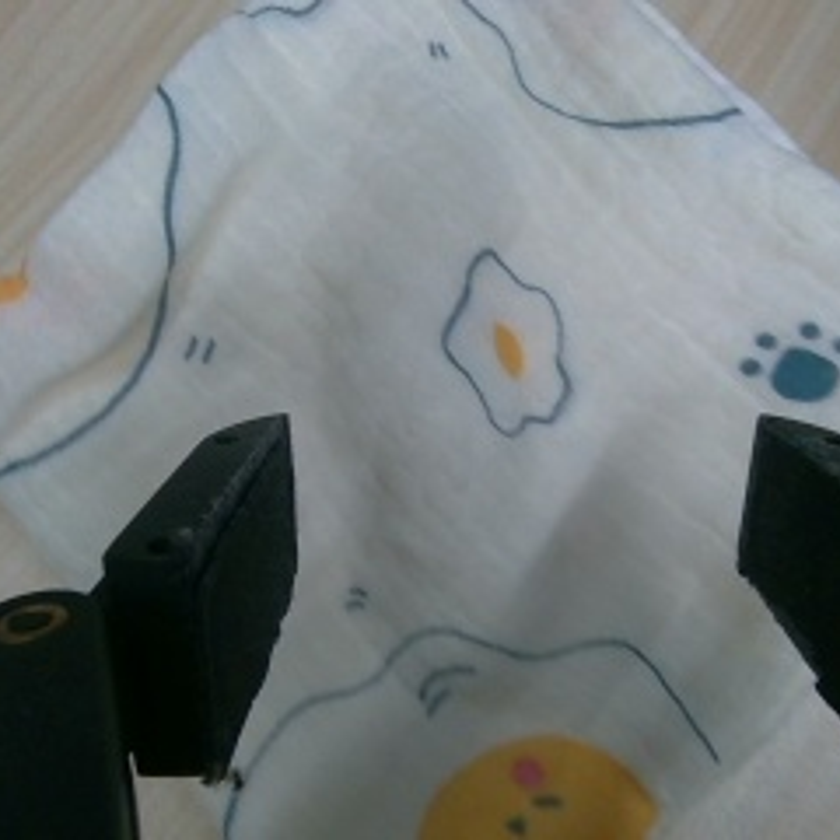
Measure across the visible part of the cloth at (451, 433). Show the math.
True size ≈ 15.7 cm
Edges: (121, 145), (780, 720)
Size in pixels = √((780 − 121)² + (720 − 145)²) = 875 px
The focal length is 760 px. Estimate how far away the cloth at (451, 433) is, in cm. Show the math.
Distance = focal length × true size / size in pixels = 760 × 15.7 / 875 = 13.6 cm
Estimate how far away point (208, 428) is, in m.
0.136
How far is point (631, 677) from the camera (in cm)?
11.7
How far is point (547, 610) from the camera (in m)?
0.119
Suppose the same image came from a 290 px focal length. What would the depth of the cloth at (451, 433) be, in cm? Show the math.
Distance = focal length × true size / size in pixels = 290 × 15.7 / 875 = 5.2 cm
